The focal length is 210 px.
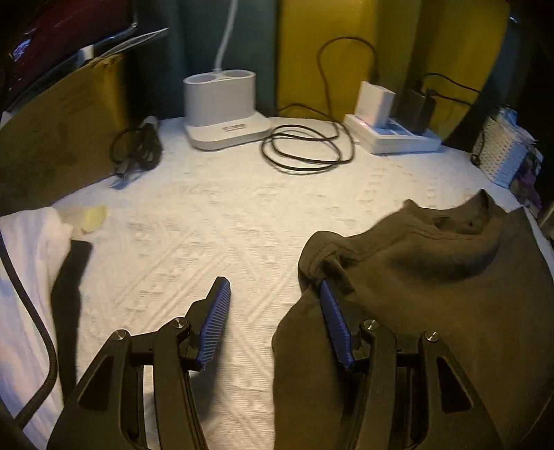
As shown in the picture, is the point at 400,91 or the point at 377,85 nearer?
the point at 377,85

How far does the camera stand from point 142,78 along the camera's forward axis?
0.191m

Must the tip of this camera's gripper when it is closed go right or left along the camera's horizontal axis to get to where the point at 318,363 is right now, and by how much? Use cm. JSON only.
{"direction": "right", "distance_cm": 2.1}

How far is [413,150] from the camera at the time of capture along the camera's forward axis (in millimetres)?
256

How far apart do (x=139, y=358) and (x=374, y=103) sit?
1.049ft

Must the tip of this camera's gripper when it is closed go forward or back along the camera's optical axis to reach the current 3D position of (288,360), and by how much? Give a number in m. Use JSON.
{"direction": "back", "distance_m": 0.038}

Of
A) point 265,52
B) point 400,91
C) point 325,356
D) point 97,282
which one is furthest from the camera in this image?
point 400,91

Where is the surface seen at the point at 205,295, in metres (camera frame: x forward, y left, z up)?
(0.121, 0.043, -0.040)

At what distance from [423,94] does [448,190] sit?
0.474 feet

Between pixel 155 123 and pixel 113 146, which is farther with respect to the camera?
pixel 155 123

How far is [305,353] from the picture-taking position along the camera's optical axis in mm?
92

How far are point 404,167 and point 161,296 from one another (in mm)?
291

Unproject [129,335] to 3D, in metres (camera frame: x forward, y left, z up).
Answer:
(0.065, 0.061, -0.044)

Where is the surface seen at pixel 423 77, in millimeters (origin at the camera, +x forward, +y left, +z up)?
(214, -240, 248)

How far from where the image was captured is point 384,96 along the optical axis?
7.94 inches

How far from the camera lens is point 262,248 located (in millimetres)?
144

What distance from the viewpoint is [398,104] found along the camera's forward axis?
0.251 m

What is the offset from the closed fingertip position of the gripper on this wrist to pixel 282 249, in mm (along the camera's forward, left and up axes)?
(15, -4, 21)

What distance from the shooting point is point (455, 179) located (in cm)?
23.3

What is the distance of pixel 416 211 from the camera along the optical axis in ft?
0.521

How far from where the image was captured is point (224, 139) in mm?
213

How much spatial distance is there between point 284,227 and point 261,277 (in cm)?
4.4

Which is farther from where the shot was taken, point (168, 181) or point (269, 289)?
point (168, 181)

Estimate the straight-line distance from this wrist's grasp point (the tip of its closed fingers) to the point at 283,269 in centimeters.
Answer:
1.2

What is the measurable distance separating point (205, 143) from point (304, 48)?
0.177 metres

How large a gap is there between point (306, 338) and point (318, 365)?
0.016 m

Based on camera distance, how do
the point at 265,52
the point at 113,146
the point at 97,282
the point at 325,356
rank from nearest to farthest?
the point at 325,356 → the point at 97,282 → the point at 113,146 → the point at 265,52
